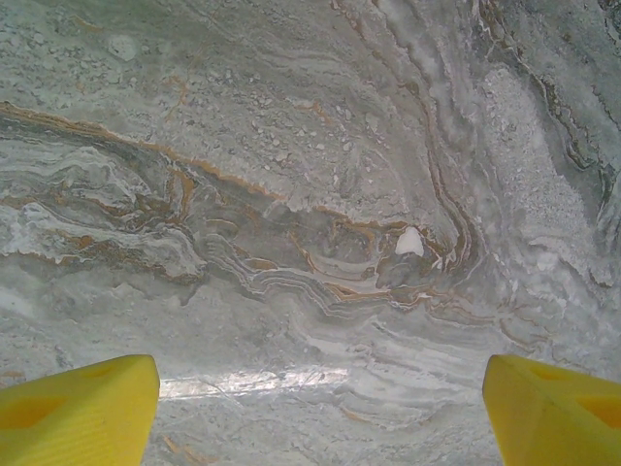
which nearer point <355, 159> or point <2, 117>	Point <2, 117>
